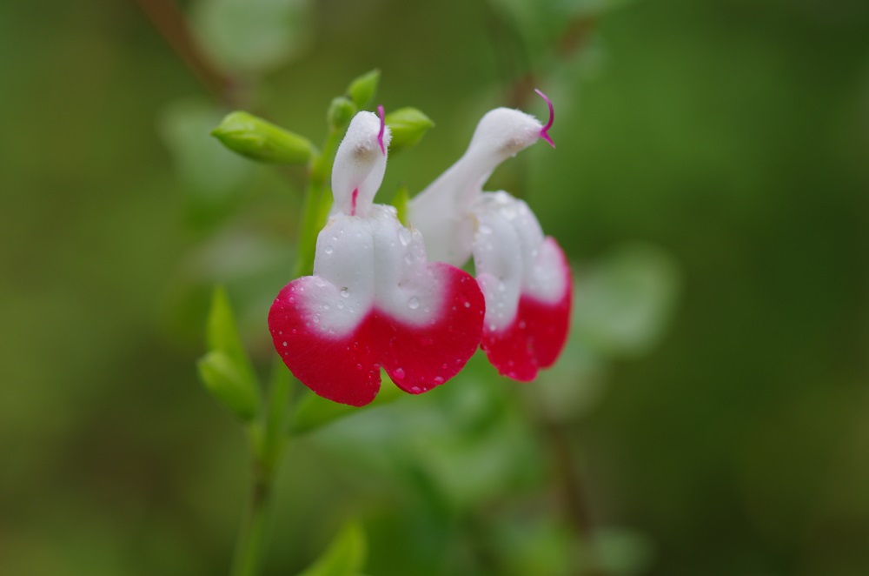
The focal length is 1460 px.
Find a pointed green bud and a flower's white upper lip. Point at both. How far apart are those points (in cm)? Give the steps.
Pointed green bud: at (228, 361), depth: about 11.3 cm
Flower's white upper lip: at (360, 164), depth: about 10.6 cm
Difference in the image plane: about 1.8 cm
Depth difference = 11.3 - 10.6 = 0.7 cm
Total distance = sqrt(difference in the image plane^2 + depth difference^2) = sqrt(1.8^2 + 0.7^2) = 1.9 cm
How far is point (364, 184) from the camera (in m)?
0.107
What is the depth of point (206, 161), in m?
0.142
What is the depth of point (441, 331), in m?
0.102
